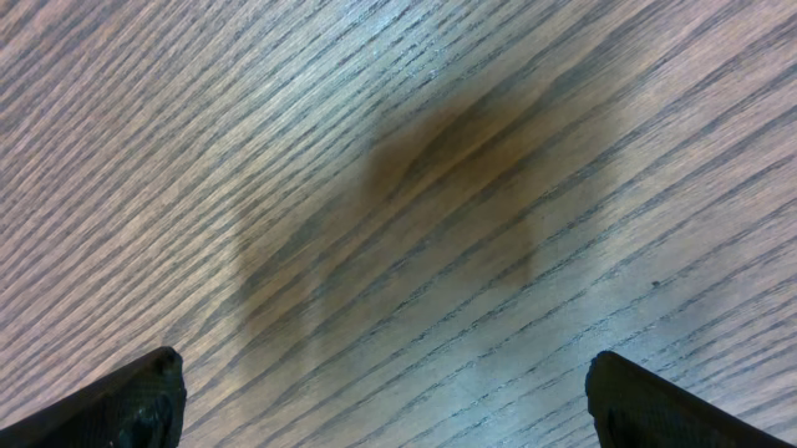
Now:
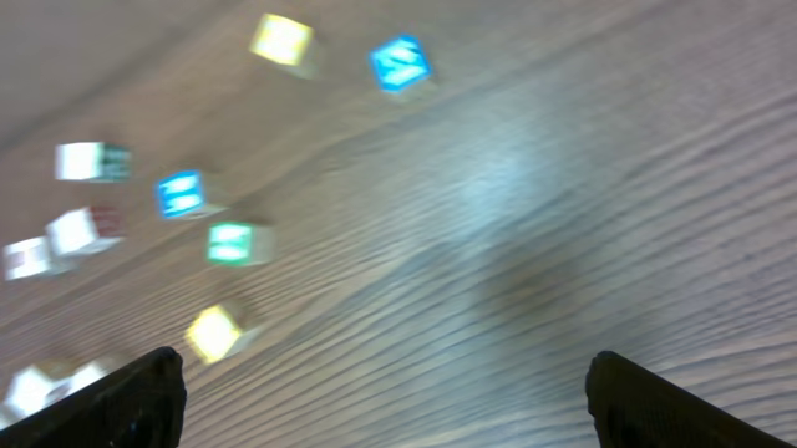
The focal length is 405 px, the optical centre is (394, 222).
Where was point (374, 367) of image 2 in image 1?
out of view
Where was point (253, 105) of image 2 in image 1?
out of view
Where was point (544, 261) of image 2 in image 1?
[301, 359]
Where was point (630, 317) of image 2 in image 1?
[468, 423]
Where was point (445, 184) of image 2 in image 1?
[78, 252]
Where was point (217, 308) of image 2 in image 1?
out of view
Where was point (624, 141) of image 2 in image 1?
[380, 90]
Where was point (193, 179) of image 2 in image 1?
out of view
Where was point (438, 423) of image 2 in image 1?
out of view
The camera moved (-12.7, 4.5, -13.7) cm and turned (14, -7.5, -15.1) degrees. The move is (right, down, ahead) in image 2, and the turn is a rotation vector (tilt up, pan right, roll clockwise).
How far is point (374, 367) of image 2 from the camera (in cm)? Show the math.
In image 1: out of view, so can't triangulate
Estimated depth ~ 29.2 cm
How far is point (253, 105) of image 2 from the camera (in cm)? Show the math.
In image 1: out of view, so can't triangulate
Estimated depth ~ 32.7 cm
